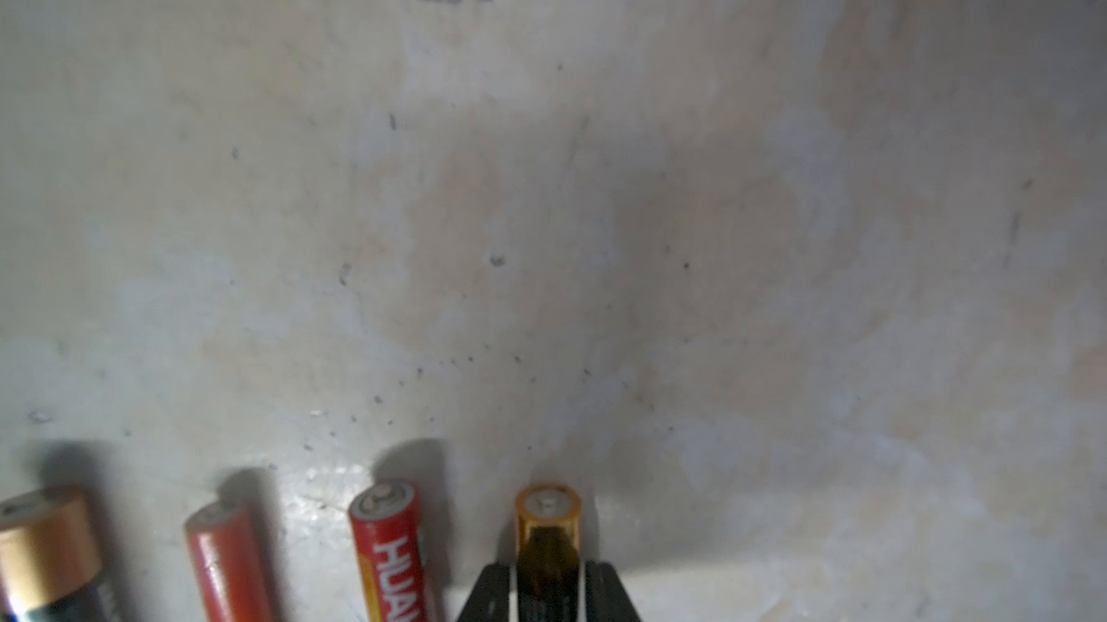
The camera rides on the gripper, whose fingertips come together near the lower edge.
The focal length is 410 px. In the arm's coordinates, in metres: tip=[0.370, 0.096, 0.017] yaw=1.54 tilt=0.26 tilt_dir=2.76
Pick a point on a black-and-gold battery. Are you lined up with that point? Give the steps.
Black-and-gold battery: pixel (547, 605)
Spot straight below the gripper: (548, 594)
Offset right in the image ≈ -0.001 m
Offset up in the image ≈ 0.005 m (measured parallel to the ground, though from here the point appears below the landing spot)
Image right, in the arm's axes = (cos(yaw), sin(yaw)) = (cos(1.54), sin(1.54)) = (0.031, 1.000)
Image up, in the arm's axes = (-sin(yaw), cos(yaw)) = (-1.000, 0.031)
Move = offset right × image right + offset up × image up = -0.001 × (0.031, 1.000) + 0.005 × (-1.000, 0.031) = (-0.005, -0.001) m
New position = tip + move = (0.370, 0.096) + (-0.005, -0.001) = (0.365, 0.095) m
Length of the move = √((-0.005)² + (-0.001)²) = 0.005 m
Lined up (within 0.02 m)? 0.005 < 0.02, so yes
